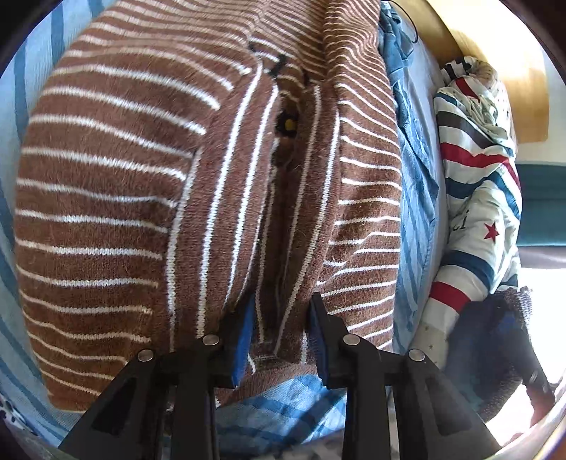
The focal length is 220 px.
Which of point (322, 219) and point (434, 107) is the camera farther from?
Point (434, 107)
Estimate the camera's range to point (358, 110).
12.4 cm
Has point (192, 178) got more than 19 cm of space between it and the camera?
No
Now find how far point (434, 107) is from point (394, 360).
51.6 cm
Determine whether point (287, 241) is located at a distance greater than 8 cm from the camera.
Yes
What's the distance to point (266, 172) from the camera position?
10.4 cm
